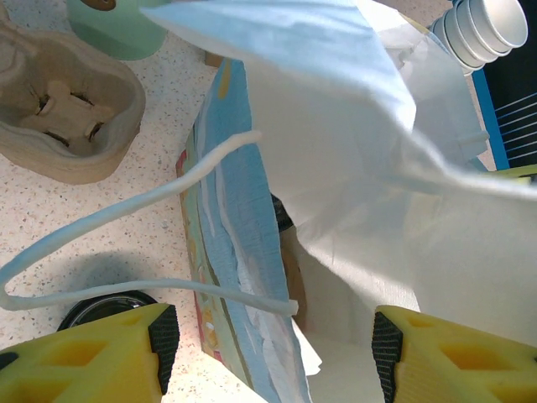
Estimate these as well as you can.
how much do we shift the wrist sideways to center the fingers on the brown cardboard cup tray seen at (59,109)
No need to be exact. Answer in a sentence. In the left-right direction, the brown cardboard cup tray seen at (59,109) is displaced from the claw by 8in left.
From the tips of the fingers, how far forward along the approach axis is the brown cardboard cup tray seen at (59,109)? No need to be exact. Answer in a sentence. The fingertips would come level with the brown cardboard cup tray seen at (59,109) after a forward move of 9in.
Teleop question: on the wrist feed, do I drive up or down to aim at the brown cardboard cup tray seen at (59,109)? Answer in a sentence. In this camera frame, the fingers aim at the brown cardboard cup tray seen at (59,109) once they move up.
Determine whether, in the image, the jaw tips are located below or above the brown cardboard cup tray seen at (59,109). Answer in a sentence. In the image, the jaw tips are below the brown cardboard cup tray seen at (59,109).
